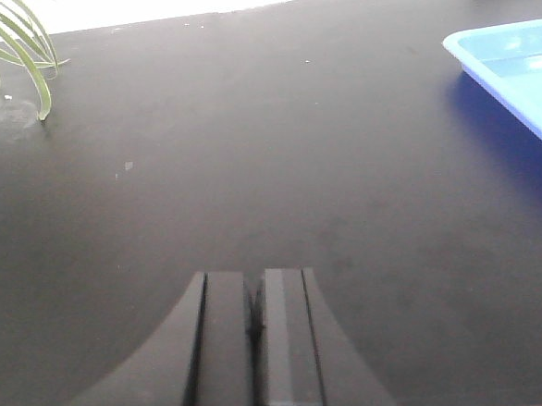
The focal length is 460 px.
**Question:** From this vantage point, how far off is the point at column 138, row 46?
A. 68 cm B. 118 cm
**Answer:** A.

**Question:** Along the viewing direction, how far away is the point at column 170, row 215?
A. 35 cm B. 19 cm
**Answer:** A.

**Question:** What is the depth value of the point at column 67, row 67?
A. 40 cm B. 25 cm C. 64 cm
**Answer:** C.

